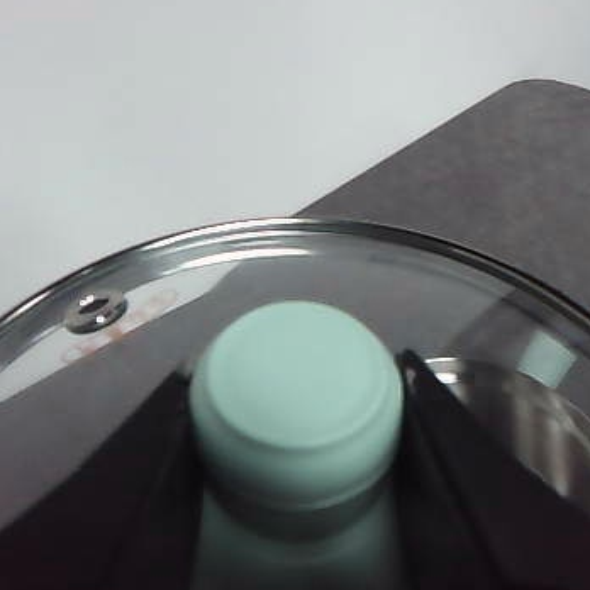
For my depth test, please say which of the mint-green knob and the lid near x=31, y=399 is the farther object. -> the lid
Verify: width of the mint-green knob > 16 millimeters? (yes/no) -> yes
